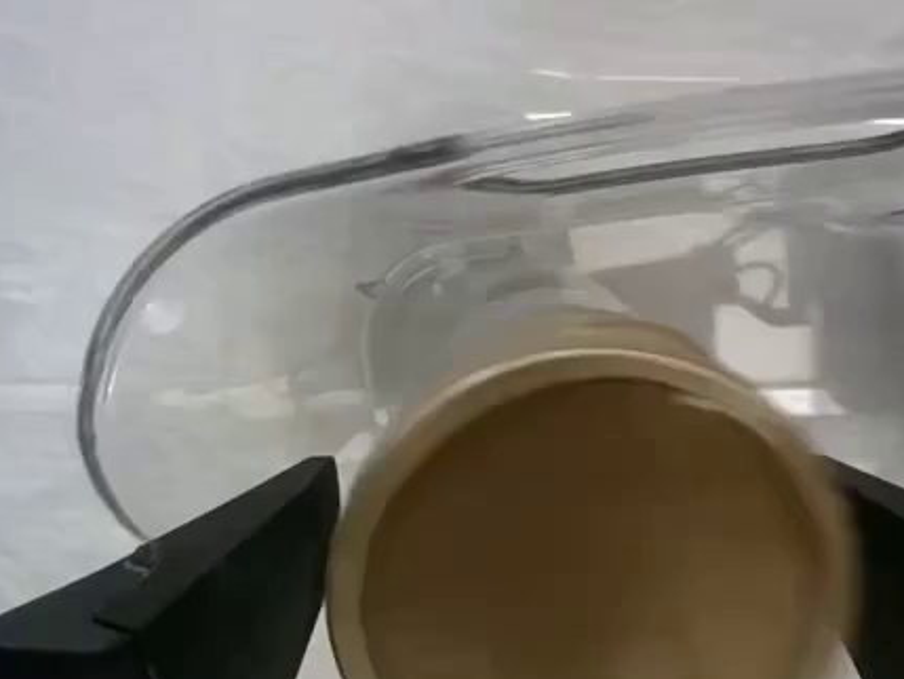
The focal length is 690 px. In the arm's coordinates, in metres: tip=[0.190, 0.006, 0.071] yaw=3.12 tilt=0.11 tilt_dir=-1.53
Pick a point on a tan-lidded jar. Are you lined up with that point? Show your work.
Tan-lidded jar: at (593, 561)
Spot straight below the gripper: (580, 495)
Gap right in the picture ≈ 0.000 m
Gap up in the picture ≈ -0.003 m
Picture right, in the arm's axes = (cos(yaw), sin(yaw)) = (cos(3.12), sin(3.12)) = (-1.000, 0.022)
Picture up, in the arm's axes = (-sin(yaw), cos(yaw)) = (-0.022, -1.000)
Move = gap right × picture right + gap up × picture up = 0.000 × (-1.000, 0.022) + (-0.003) × (-0.022, -1.000) = (0.000, 0.003) m
Goal = tip + move = (0.190, 0.006) + (0.000, 0.003) = (0.190, 0.009) m
Distance to move = √(0.000² + 0.003²) = 0.003 m
Lined up (within 0.02 m)? 0.003 < 0.02, so yes
